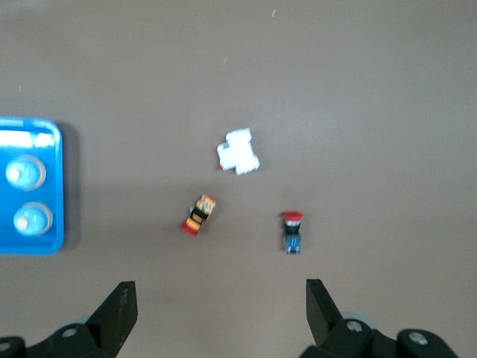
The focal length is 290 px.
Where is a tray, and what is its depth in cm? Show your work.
Position in the image: (59, 194)
Opposite edges: (32, 118), (32, 254)
Span in the image = 254 - 118 = 136 px
True span ≈ 26.5 cm
Depth = focal length · true span / span in the image = 290 · 26.5 / 136 = 56.5 cm
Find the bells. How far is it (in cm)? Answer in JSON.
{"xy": [24, 174], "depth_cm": 53.6}
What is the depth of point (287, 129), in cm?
57.0
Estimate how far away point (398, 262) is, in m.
0.599
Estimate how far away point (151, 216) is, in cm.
58.8
